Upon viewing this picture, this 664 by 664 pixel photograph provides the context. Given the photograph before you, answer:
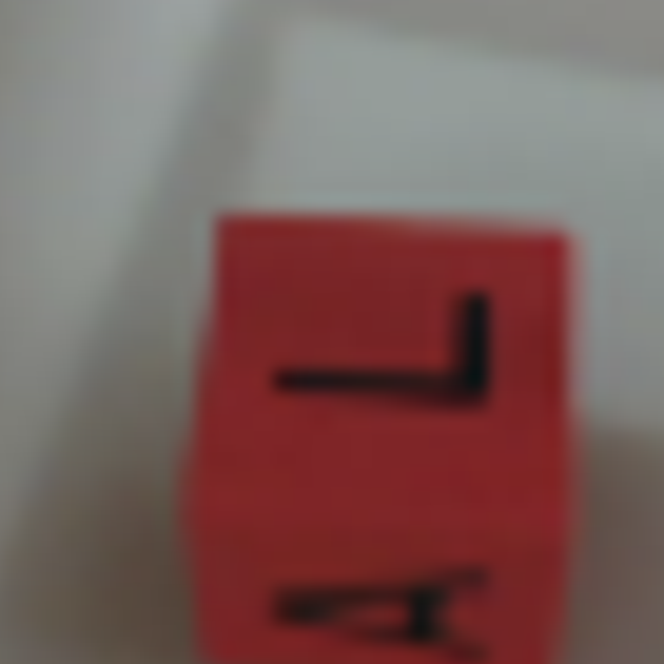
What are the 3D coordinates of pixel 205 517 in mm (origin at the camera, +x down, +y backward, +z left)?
(17, -193, 12)

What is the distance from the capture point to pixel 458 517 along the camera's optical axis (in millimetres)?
191

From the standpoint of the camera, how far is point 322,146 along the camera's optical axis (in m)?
0.258

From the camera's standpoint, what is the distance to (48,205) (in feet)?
0.827

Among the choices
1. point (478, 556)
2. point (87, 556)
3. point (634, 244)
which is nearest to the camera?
point (478, 556)

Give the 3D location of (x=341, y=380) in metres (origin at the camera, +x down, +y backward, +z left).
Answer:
(0.005, -0.199, -0.001)

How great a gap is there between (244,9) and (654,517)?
8.8 centimetres

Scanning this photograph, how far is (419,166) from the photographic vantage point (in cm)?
25.6

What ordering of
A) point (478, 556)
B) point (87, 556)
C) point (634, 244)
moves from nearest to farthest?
point (478, 556)
point (87, 556)
point (634, 244)

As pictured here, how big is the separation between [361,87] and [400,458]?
8.2 cm

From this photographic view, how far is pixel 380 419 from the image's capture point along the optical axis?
0.196 meters

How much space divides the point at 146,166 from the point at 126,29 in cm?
2.2

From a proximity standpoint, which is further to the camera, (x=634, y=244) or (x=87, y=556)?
(x=634, y=244)

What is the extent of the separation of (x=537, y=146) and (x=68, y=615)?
84 millimetres

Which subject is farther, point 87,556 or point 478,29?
point 478,29

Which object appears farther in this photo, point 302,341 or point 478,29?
point 478,29

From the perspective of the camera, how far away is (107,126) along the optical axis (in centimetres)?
25.9

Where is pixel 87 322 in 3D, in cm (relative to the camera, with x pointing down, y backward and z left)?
(-0.1, -24.3, 2.9)

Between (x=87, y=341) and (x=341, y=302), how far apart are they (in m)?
0.049

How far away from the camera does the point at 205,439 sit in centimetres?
19.5

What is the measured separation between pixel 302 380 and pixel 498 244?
0.025 metres

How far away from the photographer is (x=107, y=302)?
0.245 metres

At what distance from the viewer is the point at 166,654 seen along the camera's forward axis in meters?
0.221
